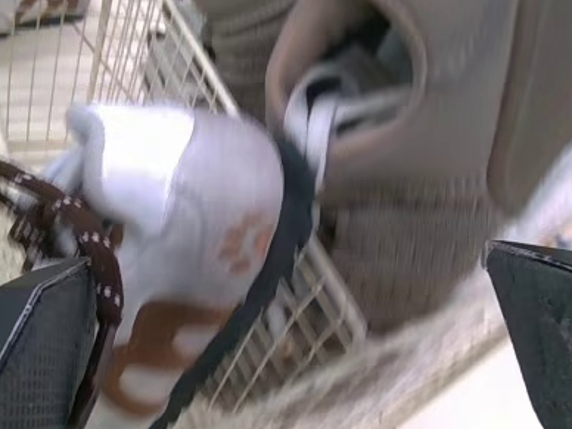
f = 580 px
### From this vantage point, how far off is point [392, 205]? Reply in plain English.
Looks like 0.156 m.

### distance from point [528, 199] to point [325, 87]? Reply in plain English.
Close to 0.060 m.

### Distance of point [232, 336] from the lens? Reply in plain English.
0.153 m or so.

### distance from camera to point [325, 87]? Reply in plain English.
Looks like 0.158 m.

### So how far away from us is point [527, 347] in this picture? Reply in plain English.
It's roughly 0.092 m from the lens.

